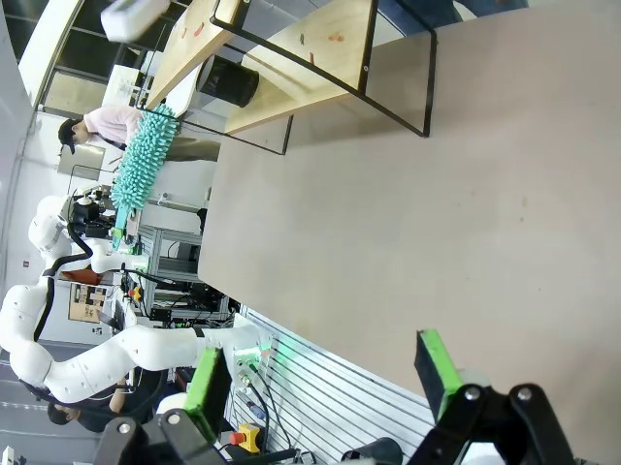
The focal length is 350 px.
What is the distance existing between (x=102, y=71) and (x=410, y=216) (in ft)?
17.978

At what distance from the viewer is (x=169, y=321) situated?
2433mm

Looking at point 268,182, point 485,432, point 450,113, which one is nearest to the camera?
point 485,432

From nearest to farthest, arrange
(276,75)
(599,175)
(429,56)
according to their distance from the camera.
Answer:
(599,175), (429,56), (276,75)

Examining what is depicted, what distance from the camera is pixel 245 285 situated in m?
0.870

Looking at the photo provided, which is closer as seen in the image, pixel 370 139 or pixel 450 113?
pixel 450 113

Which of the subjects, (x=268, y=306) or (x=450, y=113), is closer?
(x=450, y=113)

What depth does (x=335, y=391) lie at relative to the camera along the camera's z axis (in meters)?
0.768

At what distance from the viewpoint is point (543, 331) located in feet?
1.095

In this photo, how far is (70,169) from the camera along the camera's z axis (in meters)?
4.577

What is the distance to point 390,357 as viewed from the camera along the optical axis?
50.2 cm

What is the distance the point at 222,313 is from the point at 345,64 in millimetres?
2455

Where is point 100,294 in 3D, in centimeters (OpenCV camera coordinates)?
(-196.8, 51.2, 282.5)

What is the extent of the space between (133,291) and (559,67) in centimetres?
267.3

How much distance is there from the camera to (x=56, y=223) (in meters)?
0.854

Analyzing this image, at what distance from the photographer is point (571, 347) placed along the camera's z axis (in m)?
0.303

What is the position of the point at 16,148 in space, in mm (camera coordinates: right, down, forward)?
(-4434, -1367, 3785)

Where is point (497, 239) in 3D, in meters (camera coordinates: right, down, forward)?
(0.236, 0.001, 0.401)

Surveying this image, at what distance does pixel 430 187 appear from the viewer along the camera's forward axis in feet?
1.620

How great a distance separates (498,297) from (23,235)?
6.219 metres

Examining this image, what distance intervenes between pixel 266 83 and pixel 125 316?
2421 mm

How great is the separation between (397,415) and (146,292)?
6.598 ft
